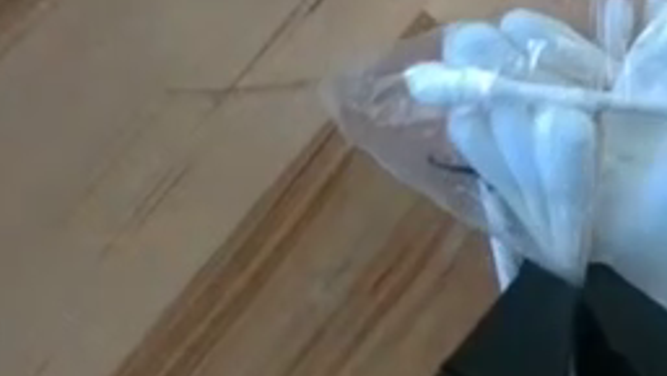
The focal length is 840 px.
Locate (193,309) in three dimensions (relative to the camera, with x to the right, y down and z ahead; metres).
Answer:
(-0.015, 0.014, 0.100)

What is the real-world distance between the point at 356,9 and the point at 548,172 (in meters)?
0.03

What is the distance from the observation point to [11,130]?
9.1cm

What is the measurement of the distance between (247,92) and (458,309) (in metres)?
0.04

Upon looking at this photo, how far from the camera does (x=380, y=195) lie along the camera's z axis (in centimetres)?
10.5

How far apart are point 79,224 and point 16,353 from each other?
0.048ft

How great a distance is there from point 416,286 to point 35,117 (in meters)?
0.05

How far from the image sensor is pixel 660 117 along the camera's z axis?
0.10 m

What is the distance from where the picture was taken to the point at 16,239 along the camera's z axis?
0.304 feet

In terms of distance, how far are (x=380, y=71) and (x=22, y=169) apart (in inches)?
1.59

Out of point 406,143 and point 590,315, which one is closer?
point 590,315

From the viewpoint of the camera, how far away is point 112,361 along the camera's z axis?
0.10 metres

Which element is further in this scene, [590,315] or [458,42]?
[458,42]

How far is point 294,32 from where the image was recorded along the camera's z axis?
0.323 feet

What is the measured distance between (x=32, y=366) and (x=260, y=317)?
0.02 metres

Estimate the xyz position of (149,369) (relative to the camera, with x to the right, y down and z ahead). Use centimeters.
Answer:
(-2.0, 2.0, 9.9)

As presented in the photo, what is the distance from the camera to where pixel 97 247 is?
95mm

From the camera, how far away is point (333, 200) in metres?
0.10

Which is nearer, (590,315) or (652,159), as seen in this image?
(590,315)

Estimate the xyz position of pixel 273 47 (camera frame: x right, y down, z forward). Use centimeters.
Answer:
(-0.6, -1.6, 9.8)

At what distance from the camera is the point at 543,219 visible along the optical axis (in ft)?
0.33
